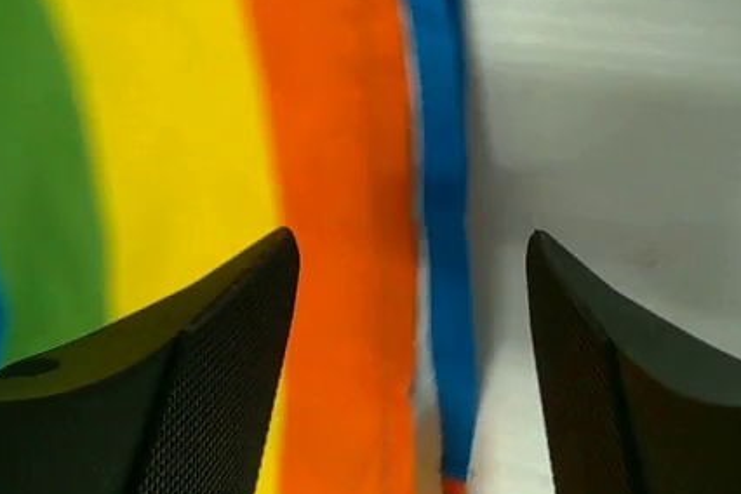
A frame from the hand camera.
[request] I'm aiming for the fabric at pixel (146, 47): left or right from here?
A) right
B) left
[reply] B
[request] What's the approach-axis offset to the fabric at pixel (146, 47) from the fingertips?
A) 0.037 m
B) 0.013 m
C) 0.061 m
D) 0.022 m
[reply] C
